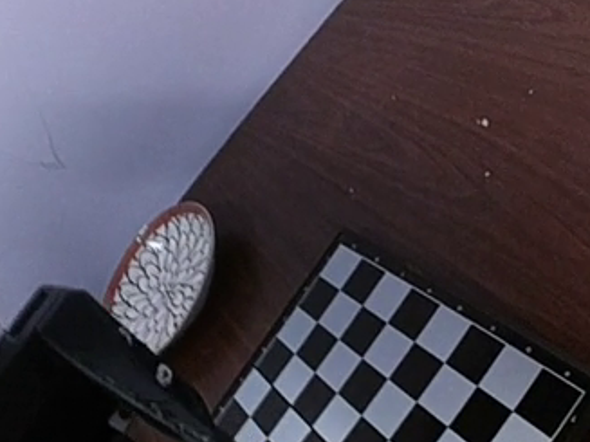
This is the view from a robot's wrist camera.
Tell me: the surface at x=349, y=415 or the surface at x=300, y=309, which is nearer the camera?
The surface at x=349, y=415.
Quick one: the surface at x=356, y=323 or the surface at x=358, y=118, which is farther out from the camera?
The surface at x=358, y=118.
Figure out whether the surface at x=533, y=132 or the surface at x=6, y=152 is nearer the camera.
The surface at x=533, y=132.
